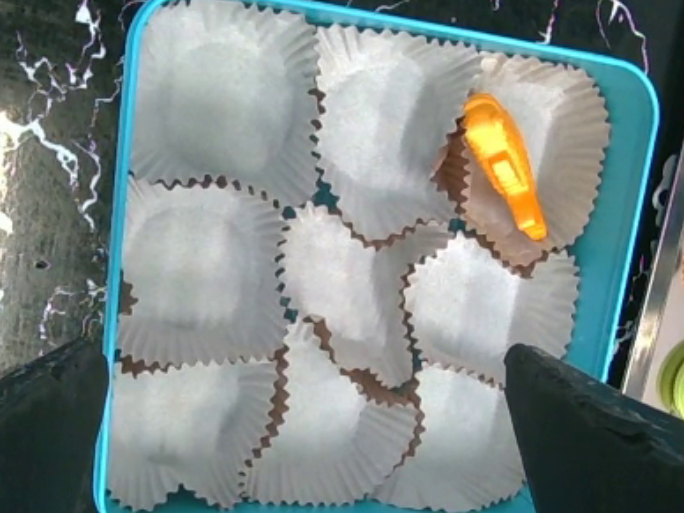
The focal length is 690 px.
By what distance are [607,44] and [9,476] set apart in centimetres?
28.9

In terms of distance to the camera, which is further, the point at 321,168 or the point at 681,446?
the point at 321,168

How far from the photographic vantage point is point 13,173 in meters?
0.245

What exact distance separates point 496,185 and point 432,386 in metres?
0.082

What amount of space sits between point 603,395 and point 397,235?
0.154m

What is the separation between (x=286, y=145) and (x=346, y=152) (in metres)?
0.025

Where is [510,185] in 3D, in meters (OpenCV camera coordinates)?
(0.064, -0.027, 0.264)

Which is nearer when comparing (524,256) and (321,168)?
(321,168)

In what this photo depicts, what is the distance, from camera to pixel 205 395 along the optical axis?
0.253 m

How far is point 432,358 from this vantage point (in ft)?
0.901

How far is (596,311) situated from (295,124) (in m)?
0.136

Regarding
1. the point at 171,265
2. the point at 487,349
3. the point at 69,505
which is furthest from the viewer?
the point at 487,349

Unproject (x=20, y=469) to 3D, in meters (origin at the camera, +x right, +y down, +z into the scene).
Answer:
(-0.049, 0.033, 0.102)

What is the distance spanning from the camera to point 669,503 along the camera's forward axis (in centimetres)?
8.4

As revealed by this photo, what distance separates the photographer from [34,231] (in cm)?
25.0

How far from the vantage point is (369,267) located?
0.261m

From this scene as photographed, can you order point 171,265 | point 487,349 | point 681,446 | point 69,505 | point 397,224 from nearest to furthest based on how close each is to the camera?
point 681,446 → point 69,505 → point 171,265 → point 397,224 → point 487,349

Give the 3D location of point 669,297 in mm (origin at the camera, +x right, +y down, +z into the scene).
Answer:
(156, 19, 332)

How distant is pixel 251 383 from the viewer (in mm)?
257

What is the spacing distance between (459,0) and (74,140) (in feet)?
0.526

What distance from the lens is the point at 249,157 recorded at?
0.246m

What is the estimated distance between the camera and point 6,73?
0.239 metres

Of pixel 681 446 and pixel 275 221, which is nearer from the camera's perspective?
pixel 681 446
